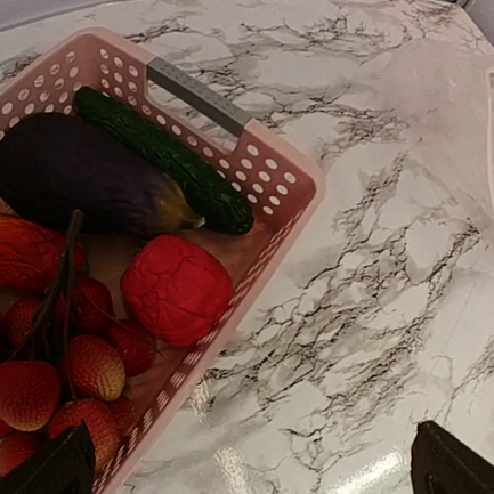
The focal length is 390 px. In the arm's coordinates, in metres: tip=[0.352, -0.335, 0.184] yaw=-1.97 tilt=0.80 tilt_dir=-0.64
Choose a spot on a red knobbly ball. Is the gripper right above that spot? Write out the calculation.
Red knobbly ball: at (128, 334)
Going straight down, the gripper lands at: (194, 409)
Error right in the image ≈ -0.043 m
Error up in the image ≈ 0.046 m
Image right, in the arm's axes = (cos(yaw), sin(yaw)) = (cos(-1.97), sin(-1.97)) = (-0.389, -0.921)
Image up, in the arm's axes = (-sin(yaw), cos(yaw)) = (0.921, -0.389)
Move = error right × image right + error up × image up = -0.043 × (-0.389, -0.921) + 0.046 × (0.921, -0.389) = (0.059, 0.022) m
Target = tip + move = (0.352, -0.335) + (0.059, 0.022) = (0.411, -0.313) m
Distance to move = √(0.059² + 0.022²) = 0.063 m
Lined up (within 0.02 m)? 0.063 ≥ 0.02, so no
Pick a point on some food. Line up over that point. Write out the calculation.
Food: at (211, 196)
Going straight down, the gripper lands at: (194, 409)
Error right in the image ≈ 0.004 m
Error up in the image ≈ 0.139 m
Image right, in the arm's axes = (cos(yaw), sin(yaw)) = (cos(-1.97), sin(-1.97)) = (-0.389, -0.921)
Image up, in the arm's axes = (-sin(yaw), cos(yaw)) = (0.921, -0.389)
Move = error right × image right + error up × image up = 0.004 × (-0.389, -0.921) + 0.139 × (0.921, -0.389) = (0.126, -0.058) m
Target = tip + move = (0.352, -0.335) + (0.126, -0.058) = (0.478, -0.393) m
Distance to move = √(0.126² + (-0.058)²) = 0.139 m
Already lined up (within 0.02 m)? 0.139 ≥ 0.02, so no
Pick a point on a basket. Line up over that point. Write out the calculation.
Basket: at (280, 180)
Going straight down, the gripper lands at: (194, 409)
Error right in the image ≈ 0.047 m
Error up in the image ≈ 0.144 m
Image right, in the arm's axes = (cos(yaw), sin(yaw)) = (cos(-1.97), sin(-1.97)) = (-0.389, -0.921)
Image up, in the arm's axes = (-sin(yaw), cos(yaw)) = (0.921, -0.389)
Move = error right × image right + error up × image up = 0.047 × (-0.389, -0.921) + 0.144 × (0.921, -0.389) = (0.114, -0.099) m
Target = tip + move = (0.352, -0.335) + (0.114, -0.099) = (0.466, -0.434) m
Distance to move = √(0.114² + (-0.099)²) = 0.151 m
Already lined up (within 0.02 m)? 0.151 ≥ 0.02, so no
